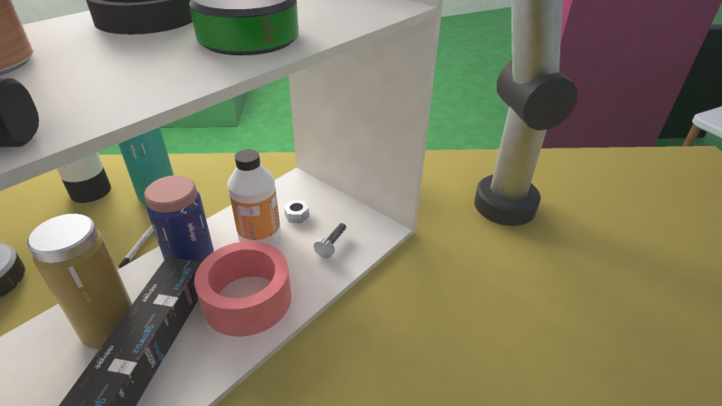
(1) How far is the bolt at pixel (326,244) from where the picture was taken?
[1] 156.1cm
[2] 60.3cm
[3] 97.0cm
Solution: [2]
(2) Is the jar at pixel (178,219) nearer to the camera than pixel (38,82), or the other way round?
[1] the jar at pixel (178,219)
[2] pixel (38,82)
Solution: [2]
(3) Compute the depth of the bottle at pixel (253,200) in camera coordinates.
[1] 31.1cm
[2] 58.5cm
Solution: [2]
